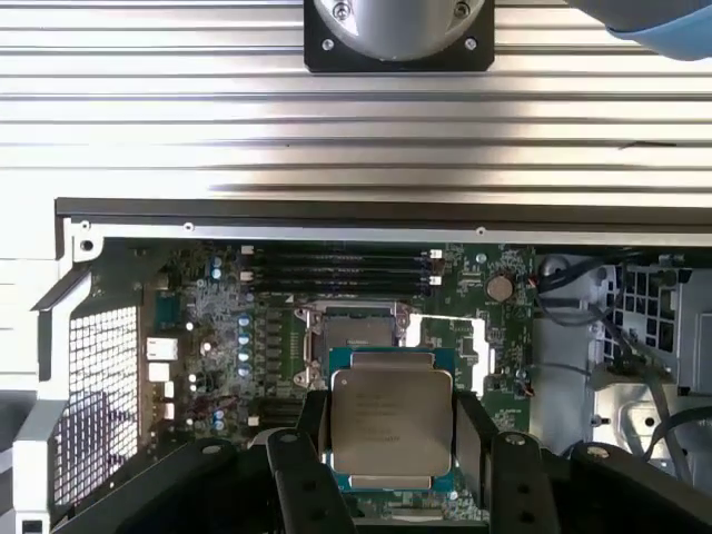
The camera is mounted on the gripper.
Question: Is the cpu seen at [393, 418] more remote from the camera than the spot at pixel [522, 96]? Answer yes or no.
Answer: No.

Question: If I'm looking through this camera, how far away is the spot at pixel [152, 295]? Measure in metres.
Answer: 0.342 m.

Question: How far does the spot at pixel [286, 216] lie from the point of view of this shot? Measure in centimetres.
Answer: 20.6 cm.

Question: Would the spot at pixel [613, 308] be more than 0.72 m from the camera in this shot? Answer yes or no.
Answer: No.

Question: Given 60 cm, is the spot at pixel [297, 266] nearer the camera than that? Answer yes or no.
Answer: Yes.

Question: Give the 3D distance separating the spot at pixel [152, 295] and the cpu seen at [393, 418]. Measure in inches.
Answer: 10.1 in.

